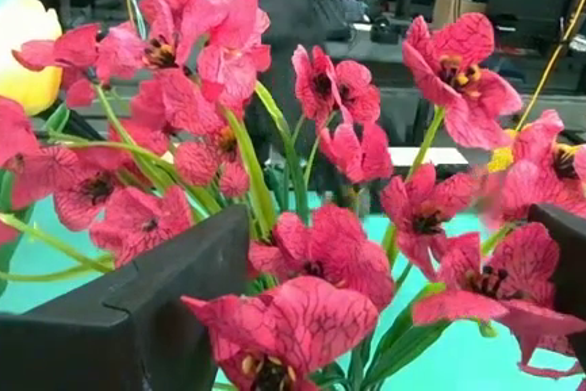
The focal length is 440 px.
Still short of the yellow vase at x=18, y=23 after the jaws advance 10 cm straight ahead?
nope

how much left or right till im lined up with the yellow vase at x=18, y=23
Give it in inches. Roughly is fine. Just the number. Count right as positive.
-5

